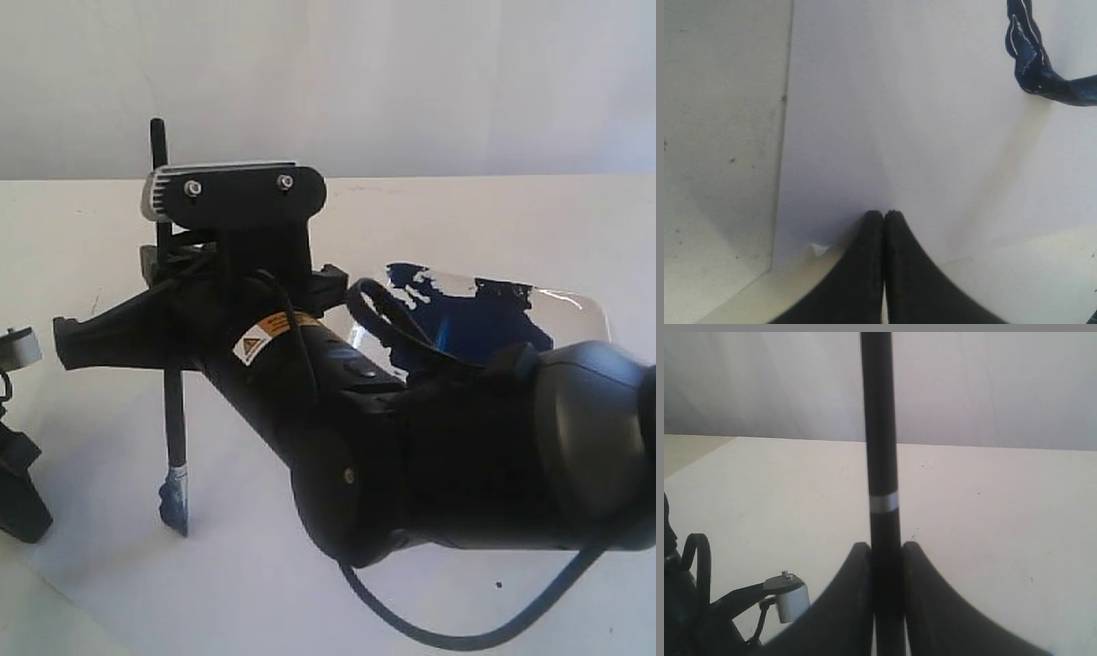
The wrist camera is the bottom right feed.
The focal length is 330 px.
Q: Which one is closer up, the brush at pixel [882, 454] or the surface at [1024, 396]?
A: The brush at pixel [882, 454] is in front.
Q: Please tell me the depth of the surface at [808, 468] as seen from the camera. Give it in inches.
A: The depth is 28.3 in.
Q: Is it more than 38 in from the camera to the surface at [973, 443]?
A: no
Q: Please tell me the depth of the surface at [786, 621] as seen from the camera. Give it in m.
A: Maybe 0.243 m.
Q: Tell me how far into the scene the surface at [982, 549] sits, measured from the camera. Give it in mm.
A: Depth: 399 mm.
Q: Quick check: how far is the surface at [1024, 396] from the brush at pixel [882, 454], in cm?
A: I'd say 58.8 cm.
